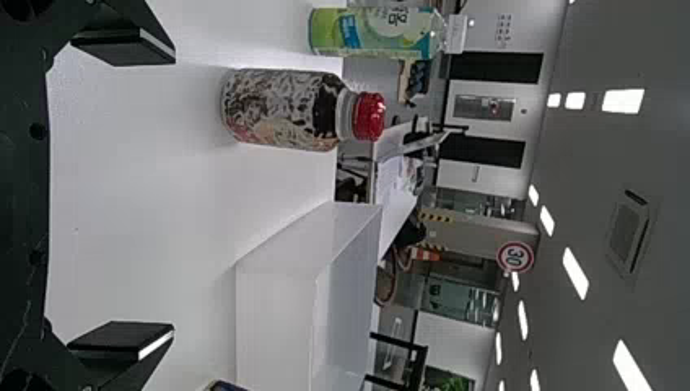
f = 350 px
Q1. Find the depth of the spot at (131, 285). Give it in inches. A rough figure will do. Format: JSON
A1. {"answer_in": 10}

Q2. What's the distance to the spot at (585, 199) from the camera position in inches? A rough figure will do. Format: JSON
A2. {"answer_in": 206}

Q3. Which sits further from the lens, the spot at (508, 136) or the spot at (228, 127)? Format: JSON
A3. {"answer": "spot at (508, 136)"}

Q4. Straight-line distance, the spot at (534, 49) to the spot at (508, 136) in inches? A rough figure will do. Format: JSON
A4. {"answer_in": 87}

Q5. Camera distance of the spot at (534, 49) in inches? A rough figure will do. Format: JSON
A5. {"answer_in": 345}

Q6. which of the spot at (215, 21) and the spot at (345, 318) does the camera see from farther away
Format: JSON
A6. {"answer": "spot at (345, 318)"}

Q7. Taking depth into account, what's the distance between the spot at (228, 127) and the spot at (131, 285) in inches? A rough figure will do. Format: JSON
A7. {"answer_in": 6}

